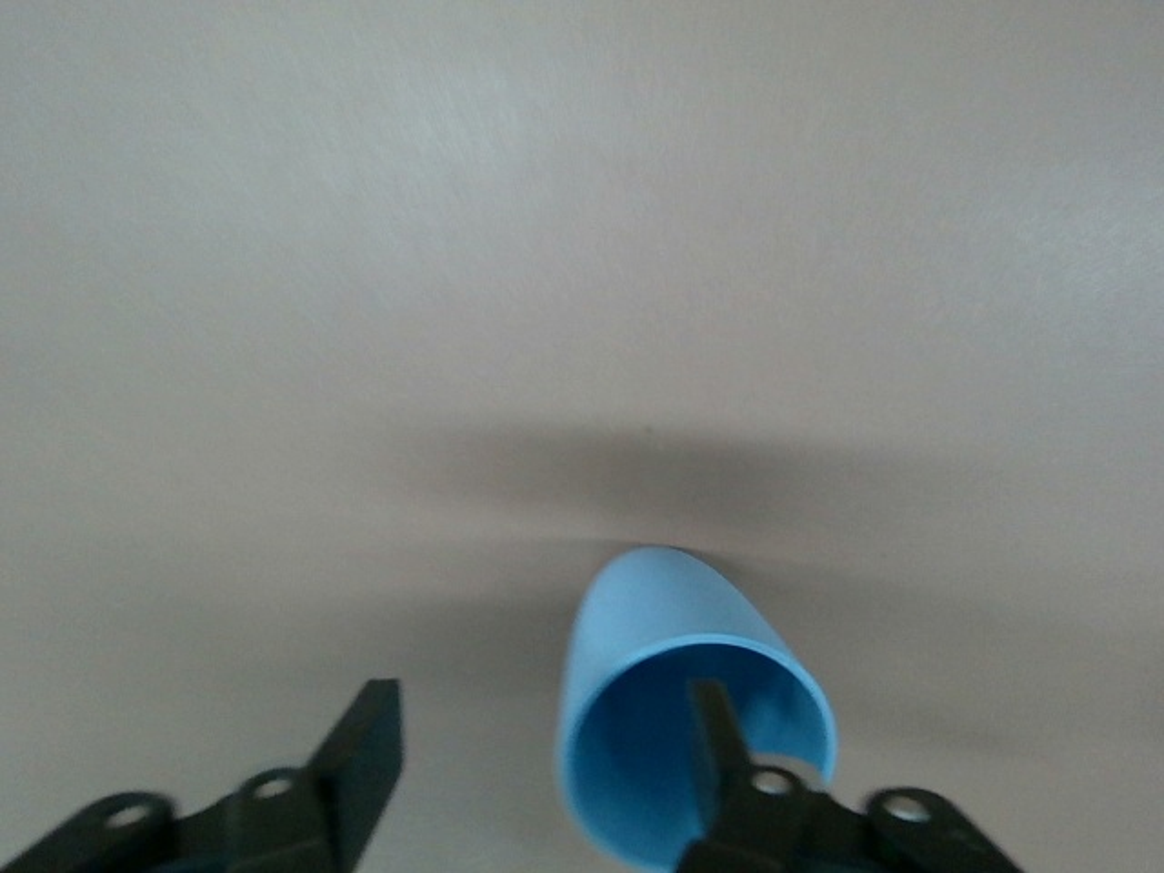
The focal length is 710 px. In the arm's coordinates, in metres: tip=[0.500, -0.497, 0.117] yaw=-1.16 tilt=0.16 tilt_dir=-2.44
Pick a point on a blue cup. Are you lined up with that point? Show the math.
Blue cup: at (661, 622)
Spot straight below the gripper: (546, 537)
Offset right in the image ≈ 0.031 m
Offset up in the image ≈ 0.008 m (measured parallel to the ground, though from here the point appears below the landing spot)
Image right, in the arm's axes = (cos(yaw), sin(yaw)) = (cos(-1.16), sin(-1.16)) = (0.399, -0.917)
Image up, in the arm's axes = (-sin(yaw), cos(yaw)) = (0.917, 0.399)
Move = offset right × image right + offset up × image up = 0.031 × (0.399, -0.917) + 0.008 × (0.917, 0.399) = (0.020, -0.025) m
New position = tip + move = (0.500, -0.497) + (0.020, -0.025) = (0.520, -0.522) m
Length of the move = √(0.020² + (-0.025)²) = 0.032 m
Lined up (within 0.02 m)? 0.032 ≥ 0.02, so no
